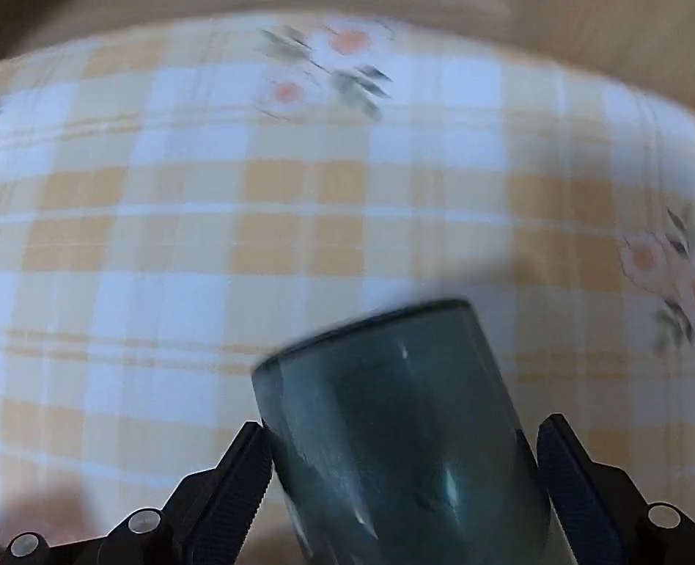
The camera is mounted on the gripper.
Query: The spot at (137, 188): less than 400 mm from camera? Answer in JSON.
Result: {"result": true}
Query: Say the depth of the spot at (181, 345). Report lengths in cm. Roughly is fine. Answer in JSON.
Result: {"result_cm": 16}
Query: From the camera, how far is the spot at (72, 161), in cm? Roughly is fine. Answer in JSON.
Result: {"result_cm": 18}
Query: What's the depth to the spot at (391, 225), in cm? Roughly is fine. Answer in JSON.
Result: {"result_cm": 17}
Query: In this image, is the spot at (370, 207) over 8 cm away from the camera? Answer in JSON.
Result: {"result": true}
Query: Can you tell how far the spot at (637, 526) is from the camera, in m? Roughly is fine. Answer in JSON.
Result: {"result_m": 0.06}
